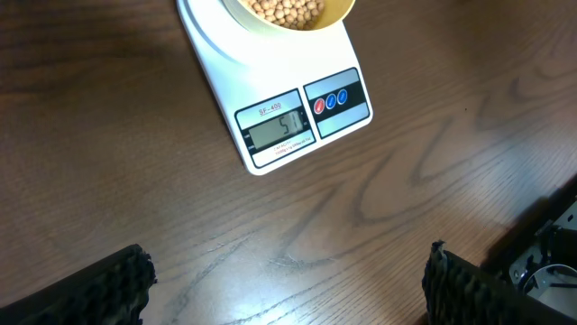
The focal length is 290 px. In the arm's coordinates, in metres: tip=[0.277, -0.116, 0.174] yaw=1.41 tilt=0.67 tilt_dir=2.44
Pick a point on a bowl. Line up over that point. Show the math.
Bowl: at (261, 23)
Going straight down, the gripper lands at: (213, 218)
Gap right in the picture ≈ 0.018 m
Gap up in the picture ≈ 0.145 m
Picture right, in the arm's axes = (cos(yaw), sin(yaw)) = (cos(1.41), sin(1.41)) = (0.160, 0.987)
Picture up, in the arm's axes = (-sin(yaw), cos(yaw)) = (-0.987, 0.160)
Move = gap right * picture right + gap up * picture up = 0.018 * (0.160, 0.987) + 0.145 * (-0.987, 0.160) = (-0.140, 0.041) m
New position = tip + move = (0.277, -0.116) + (-0.140, 0.041) = (0.137, -0.075) m
Distance to move = sqrt((-0.140)^2 + 0.041^2) = 0.146 m
Already lined up (within 0.02 m)? 0.146 >= 0.02, so no
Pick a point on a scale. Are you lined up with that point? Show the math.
Scale: at (287, 84)
Going straight down, the gripper lands at: (213, 218)
Gap right in the picture ≈ 0.059 m
Gap up in the picture ≈ 0.124 m
Picture right, in the arm's axes = (cos(yaw), sin(yaw)) = (cos(1.41), sin(1.41)) = (0.160, 0.987)
Picture up, in the arm's axes = (-sin(yaw), cos(yaw)) = (-0.987, 0.160)
Move = gap right * picture right + gap up * picture up = 0.059 * (0.160, 0.987) + 0.124 * (-0.987, 0.160) = (-0.113, 0.078) m
New position = tip + move = (0.277, -0.116) + (-0.113, 0.078) = (0.164, -0.038) m
Distance to move = sqrt((-0.113)^2 + 0.078^2) = 0.137 m
Lined up (within 0.02 m)? 0.137 >= 0.02, so no
